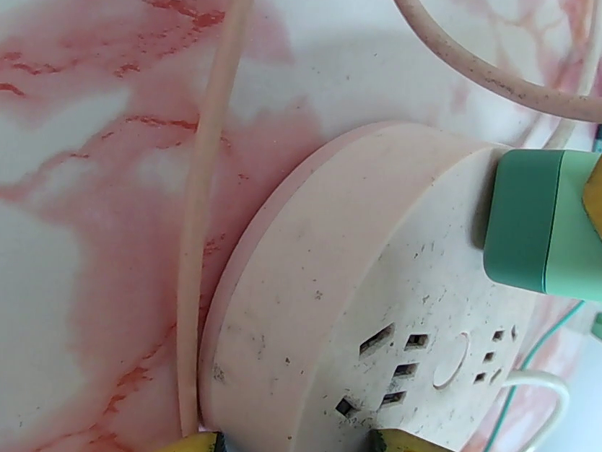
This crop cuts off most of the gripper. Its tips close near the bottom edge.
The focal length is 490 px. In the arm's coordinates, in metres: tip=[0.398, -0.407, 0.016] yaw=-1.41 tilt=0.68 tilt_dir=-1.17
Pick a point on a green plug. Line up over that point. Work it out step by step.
Green plug: at (538, 223)
Going straight down, the gripper lands at: (268, 436)
Error right in the picture ≈ 0.036 m
Error up in the picture ≈ 0.046 m
Picture right, in the arm's axes = (cos(yaw), sin(yaw)) = (cos(-1.41), sin(-1.41)) = (0.160, -0.987)
Picture up, in the arm's axes = (-sin(yaw), cos(yaw)) = (0.987, 0.160)
Move = error right · picture right + error up · picture up = 0.036 · (0.160, -0.987) + 0.046 · (0.987, 0.160) = (0.051, -0.028) m
Goal = tip + move = (0.398, -0.407) + (0.051, -0.028) = (0.449, -0.435) m
Length of the move = √(0.051² + (-0.028)²) = 0.058 m
Lined up before the move (within 0.02 m)? 0.058 ≥ 0.02, so no
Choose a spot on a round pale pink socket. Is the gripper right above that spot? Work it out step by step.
Round pale pink socket: at (351, 273)
Going straight down, the gripper lands at: (268, 436)
Error right in the picture ≈ 0.006 m
Error up in the picture ≈ 0.041 m
Picture right, in the arm's axes = (cos(yaw), sin(yaw)) = (cos(-1.41), sin(-1.41)) = (0.160, -0.987)
Picture up, in the arm's axes = (-sin(yaw), cos(yaw)) = (0.987, 0.160)
Move = error right · picture right + error up · picture up = 0.006 · (0.160, -0.987) + 0.041 · (0.987, 0.160) = (0.041, 0.001) m
Goal = tip + move = (0.398, -0.407) + (0.041, 0.001) = (0.439, -0.406) m
Length of the move = √(0.041² + 0.001²) = 0.041 m
Lined up (within 0.02 m)? 0.041 ≥ 0.02, so no
